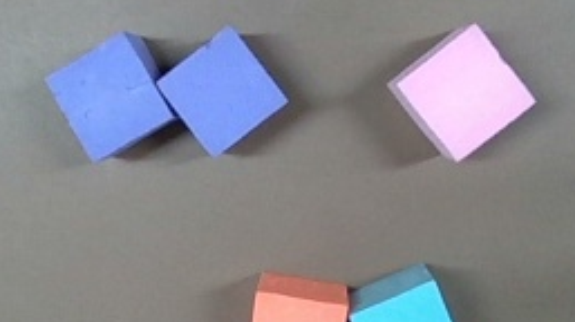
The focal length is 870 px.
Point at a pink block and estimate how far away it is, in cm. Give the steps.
Pixel: (459, 88)
Endpoints: (418, 127), (503, 61)
Size in the image = √((503 - 418)² + (127 - 61)²) = 108 px
True size ≈ 6.4 cm
Depth = focal length × true size / size in the image = 870 × 6.4 / 108 = 51.6 cm
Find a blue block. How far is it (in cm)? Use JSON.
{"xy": [399, 316], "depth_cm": 54.9}
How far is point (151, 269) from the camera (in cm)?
61.6
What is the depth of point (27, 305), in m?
0.623
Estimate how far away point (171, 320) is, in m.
0.620
